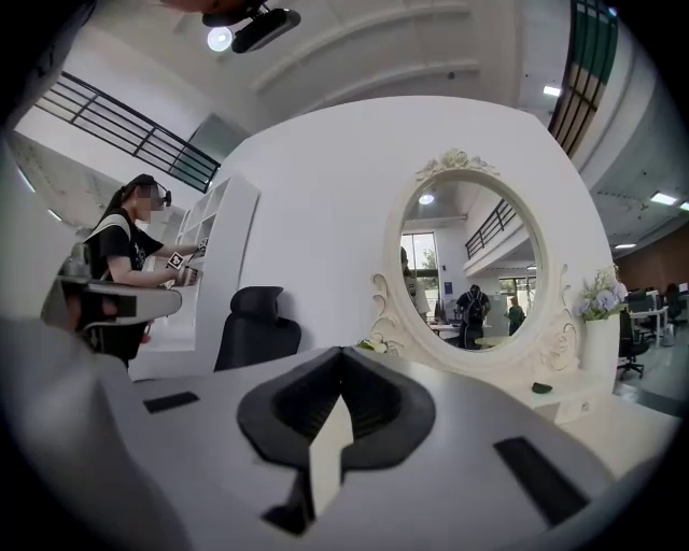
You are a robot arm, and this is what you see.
Give an estimate of the distance between the surface at (448, 212) and the surface at (432, 166).
17.9 cm
Depth of the surface at (264, 232) from the viewer?
96.9 cm
Need the closer of the surface at (482, 241) and the surface at (322, 299) to the camera.
The surface at (482, 241)
How far is the surface at (335, 280) away from the surface at (322, 299)?
9.6 cm
What's the as-the-crow-flies distance from the surface at (264, 232) to the surface at (482, 241)?
110.5 cm
how much further is the surface at (335, 280) than the surface at (448, 212) from the cam
17.0 cm
the depth at the surface at (432, 166)?
47.7 cm
Give the depth of the surface at (255, 139) relative to the camera.
186.5 cm
